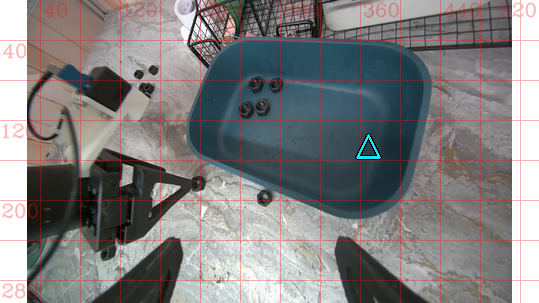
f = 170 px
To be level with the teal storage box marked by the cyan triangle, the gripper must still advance 5 inches.
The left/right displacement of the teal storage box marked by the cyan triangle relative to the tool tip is 5 inches to the right.
